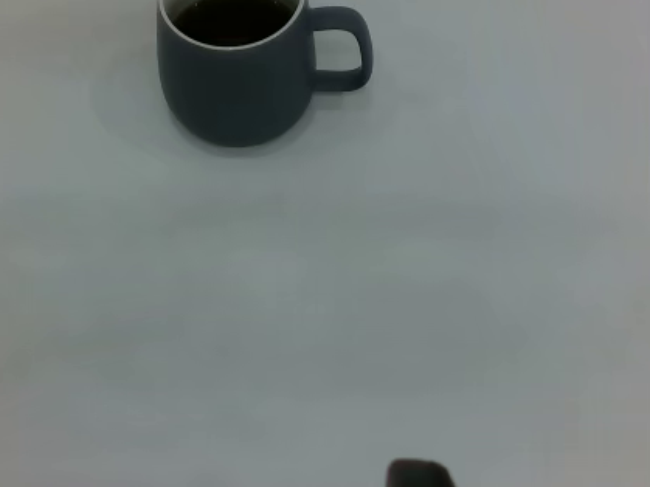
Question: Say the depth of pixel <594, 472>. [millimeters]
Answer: 558 millimetres.

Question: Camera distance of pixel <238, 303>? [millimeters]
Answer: 595 millimetres.

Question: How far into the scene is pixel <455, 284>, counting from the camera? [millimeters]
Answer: 615 millimetres.

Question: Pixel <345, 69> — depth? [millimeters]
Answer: 695 millimetres.

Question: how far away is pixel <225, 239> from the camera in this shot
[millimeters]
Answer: 618 millimetres.

